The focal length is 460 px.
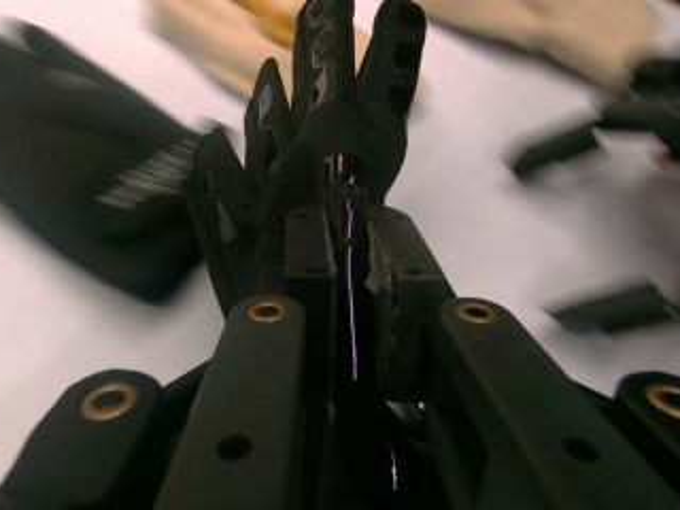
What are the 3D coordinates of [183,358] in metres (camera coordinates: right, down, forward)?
(-0.066, 0.044, 0.192)

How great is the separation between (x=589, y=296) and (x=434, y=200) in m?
0.084

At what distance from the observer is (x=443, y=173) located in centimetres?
24.8

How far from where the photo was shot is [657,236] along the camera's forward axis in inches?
9.57

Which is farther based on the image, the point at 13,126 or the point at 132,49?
the point at 132,49

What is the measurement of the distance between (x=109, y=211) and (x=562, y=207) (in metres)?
0.224

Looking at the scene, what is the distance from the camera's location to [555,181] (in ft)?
0.831

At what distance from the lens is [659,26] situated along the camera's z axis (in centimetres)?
34.2

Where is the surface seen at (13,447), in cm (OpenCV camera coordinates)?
(-12.5, 7.4, 16.9)

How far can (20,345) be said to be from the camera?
187mm

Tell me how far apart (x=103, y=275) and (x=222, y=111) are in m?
0.114

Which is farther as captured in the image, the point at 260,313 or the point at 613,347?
the point at 613,347

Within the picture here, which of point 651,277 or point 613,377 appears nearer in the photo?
point 613,377

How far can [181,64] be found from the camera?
0.273 m

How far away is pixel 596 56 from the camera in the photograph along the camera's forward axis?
30.6 cm

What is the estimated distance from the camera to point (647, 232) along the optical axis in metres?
0.244

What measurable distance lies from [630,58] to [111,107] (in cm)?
32.1

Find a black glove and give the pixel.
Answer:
(332, 128)
